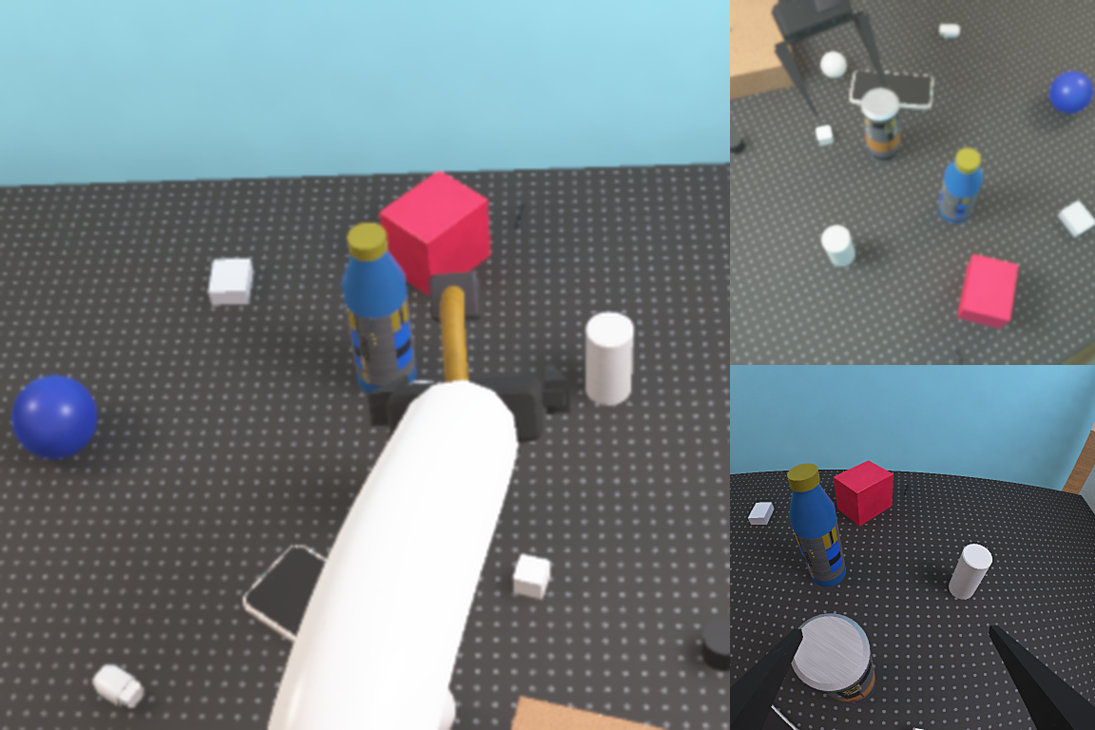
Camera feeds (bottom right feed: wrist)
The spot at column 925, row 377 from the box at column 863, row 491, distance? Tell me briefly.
Just about 30.8 cm.
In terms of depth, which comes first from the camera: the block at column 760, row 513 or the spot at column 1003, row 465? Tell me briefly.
The block at column 760, row 513, I think.
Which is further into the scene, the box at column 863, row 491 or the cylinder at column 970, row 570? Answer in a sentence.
The box is more distant.
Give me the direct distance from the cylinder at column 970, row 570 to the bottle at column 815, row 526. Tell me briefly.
Looks like 17.3 cm.
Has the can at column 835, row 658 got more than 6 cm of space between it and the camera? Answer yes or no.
Yes.
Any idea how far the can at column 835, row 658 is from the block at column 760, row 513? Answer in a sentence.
They're about 34.0 cm apart.
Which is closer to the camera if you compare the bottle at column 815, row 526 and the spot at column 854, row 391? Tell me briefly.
Going with the bottle at column 815, row 526.
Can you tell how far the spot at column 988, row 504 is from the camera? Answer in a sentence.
It's 46.2 cm away.
